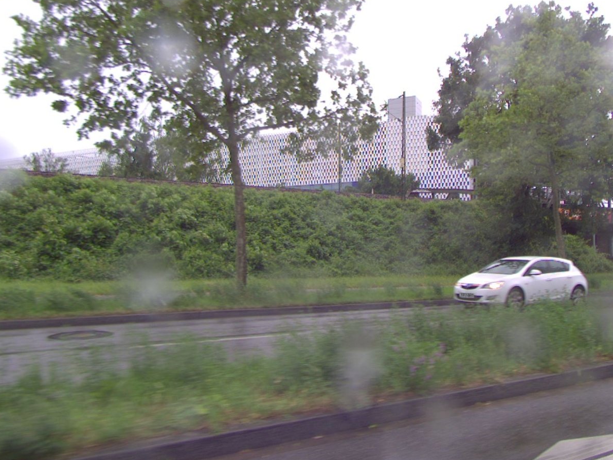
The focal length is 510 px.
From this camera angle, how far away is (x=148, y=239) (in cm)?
2596

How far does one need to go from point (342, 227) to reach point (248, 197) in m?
6.38

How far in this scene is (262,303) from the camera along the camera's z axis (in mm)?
12684

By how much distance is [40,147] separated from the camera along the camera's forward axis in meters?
73.0

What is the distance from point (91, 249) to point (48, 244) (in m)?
1.88

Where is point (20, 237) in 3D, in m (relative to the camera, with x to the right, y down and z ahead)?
(-13.23, 0.37, 24.08)

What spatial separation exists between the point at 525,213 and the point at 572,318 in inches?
1120

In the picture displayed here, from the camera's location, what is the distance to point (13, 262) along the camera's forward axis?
2203 centimetres

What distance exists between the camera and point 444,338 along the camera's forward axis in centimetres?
663

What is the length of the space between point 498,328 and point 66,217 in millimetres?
23190

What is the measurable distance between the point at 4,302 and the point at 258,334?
5.64 metres

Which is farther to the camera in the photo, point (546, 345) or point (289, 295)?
point (289, 295)

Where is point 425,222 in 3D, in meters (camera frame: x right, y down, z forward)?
(8.90, -0.57, 37.37)

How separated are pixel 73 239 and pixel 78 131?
11.9m

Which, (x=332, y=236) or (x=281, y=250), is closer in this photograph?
(x=281, y=250)

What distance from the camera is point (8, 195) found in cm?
2531

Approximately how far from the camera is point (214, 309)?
11.9 metres

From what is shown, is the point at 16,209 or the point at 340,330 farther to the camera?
the point at 16,209

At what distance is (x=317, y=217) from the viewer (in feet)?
109

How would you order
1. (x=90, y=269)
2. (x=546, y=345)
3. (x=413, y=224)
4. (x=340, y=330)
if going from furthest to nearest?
(x=413, y=224)
(x=90, y=269)
(x=546, y=345)
(x=340, y=330)

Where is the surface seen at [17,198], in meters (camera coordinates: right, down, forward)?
(-14.07, -1.46, 25.43)

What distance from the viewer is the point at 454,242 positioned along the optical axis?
3486 centimetres

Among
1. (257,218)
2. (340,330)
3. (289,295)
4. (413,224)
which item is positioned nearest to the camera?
(340,330)
